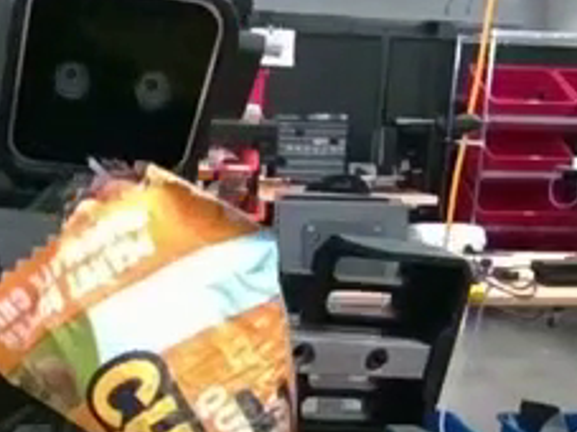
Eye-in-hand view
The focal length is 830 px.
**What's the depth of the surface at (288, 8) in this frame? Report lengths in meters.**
The surface at (288, 8) sits about 5.217 meters away.

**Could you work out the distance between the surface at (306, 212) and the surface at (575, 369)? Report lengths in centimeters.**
That's roughly 229.1 centimeters.

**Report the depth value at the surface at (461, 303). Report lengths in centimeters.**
Somewhere near 21.0 centimeters.

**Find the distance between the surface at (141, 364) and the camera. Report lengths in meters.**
Estimated at 0.096 meters.

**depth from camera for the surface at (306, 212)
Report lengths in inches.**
Looks like 89.1 inches.

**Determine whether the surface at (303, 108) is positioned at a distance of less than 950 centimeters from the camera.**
Yes.

